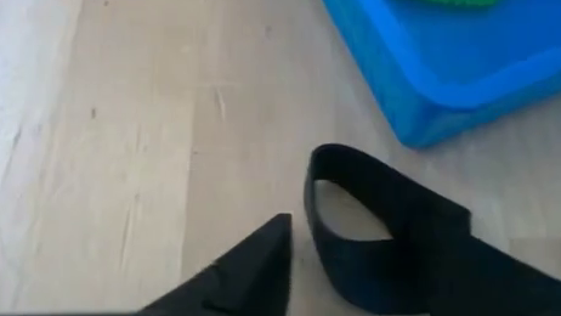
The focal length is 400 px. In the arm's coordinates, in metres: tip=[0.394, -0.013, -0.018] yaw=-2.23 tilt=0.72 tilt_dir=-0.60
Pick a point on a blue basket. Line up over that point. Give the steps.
Blue basket: at (459, 63)
Spot straight below the gripper: (359, 230)
Offset right in the image ≈ 0.032 m
Offset up in the image ≈ 0.049 m
Image right, in the arm's axes = (cos(yaw), sin(yaw)) = (cos(-2.23), sin(-2.23)) = (-0.612, -0.790)
Image up, in the arm's axes = (-sin(yaw), cos(yaw)) = (0.790, -0.612)
Move = offset right · image right + offset up · image up = 0.032 · (-0.612, -0.790) + 0.049 · (0.790, -0.612) = (0.019, -0.055) m
Target = tip + move = (0.394, -0.013) + (0.019, -0.055) = (0.413, -0.068) m
Distance to move = √(0.019² + (-0.055)²) = 0.058 m
Lined up before moving (within 0.02 m)? 0.058 ≥ 0.02, so no
